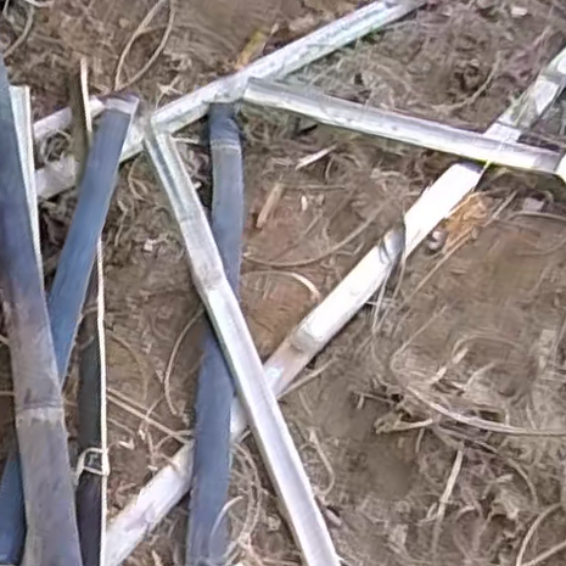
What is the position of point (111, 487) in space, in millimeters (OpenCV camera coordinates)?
(-155, 185, 704)

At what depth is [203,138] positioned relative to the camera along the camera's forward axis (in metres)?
0.961

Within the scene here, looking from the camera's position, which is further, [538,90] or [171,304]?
[538,90]

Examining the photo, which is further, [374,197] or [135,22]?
[135,22]

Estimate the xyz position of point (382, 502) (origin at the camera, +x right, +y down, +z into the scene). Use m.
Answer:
(0.093, 0.204, 0.738)

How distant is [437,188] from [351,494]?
381 mm

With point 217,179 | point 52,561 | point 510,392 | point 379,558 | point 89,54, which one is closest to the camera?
point 52,561

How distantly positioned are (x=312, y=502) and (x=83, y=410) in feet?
0.743

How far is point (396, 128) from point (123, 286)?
1.232 ft

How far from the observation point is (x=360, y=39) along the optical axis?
1063 mm

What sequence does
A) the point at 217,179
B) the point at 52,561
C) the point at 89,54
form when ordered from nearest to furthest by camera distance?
the point at 52,561
the point at 217,179
the point at 89,54

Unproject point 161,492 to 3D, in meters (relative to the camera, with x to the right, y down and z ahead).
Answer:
(-0.109, 0.187, 0.699)

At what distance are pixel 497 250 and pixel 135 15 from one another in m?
0.533

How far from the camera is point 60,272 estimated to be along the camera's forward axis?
773 mm

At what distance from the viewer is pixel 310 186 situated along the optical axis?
3.092 ft

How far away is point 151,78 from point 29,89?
0.476 feet

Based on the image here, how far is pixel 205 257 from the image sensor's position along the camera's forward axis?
2.619 feet

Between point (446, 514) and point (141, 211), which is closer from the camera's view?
point (446, 514)

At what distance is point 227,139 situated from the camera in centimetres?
94.2

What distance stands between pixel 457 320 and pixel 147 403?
33.9cm

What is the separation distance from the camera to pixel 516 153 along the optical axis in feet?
3.134

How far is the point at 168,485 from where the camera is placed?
703mm

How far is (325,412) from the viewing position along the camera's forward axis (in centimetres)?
77.9
